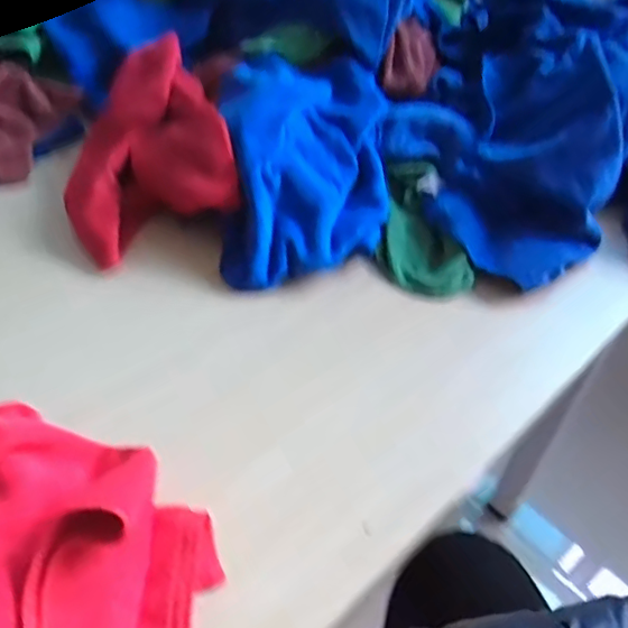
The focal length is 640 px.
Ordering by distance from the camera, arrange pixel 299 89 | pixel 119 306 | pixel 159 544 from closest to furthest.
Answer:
pixel 159 544 < pixel 119 306 < pixel 299 89

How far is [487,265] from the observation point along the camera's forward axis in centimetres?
61.5

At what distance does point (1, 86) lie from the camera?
0.757 metres

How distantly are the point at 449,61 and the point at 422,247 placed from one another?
31.6 cm

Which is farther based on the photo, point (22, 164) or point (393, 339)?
point (22, 164)

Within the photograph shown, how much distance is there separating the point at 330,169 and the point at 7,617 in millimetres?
470

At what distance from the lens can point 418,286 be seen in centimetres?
61.5

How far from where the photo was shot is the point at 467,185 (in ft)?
2.175

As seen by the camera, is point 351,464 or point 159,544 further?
point 351,464

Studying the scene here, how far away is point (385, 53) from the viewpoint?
742 millimetres

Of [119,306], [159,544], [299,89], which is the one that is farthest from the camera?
[299,89]

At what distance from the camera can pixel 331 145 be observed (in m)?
0.658

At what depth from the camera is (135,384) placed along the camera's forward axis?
0.598 meters

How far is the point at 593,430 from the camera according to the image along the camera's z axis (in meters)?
1.430

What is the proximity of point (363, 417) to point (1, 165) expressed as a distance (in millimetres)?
492

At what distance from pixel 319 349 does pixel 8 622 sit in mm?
356

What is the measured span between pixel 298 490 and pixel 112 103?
0.475 m

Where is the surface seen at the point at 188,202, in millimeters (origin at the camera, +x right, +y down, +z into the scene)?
(-123, -110, 626)

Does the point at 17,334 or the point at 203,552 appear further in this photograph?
the point at 17,334

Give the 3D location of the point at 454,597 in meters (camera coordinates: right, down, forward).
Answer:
(0.134, 0.269, 0.605)

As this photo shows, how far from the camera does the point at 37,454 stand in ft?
1.320

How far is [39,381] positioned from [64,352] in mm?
33

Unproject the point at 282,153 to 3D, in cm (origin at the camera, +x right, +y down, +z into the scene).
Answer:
(-3.1, -15.8, 62.6)
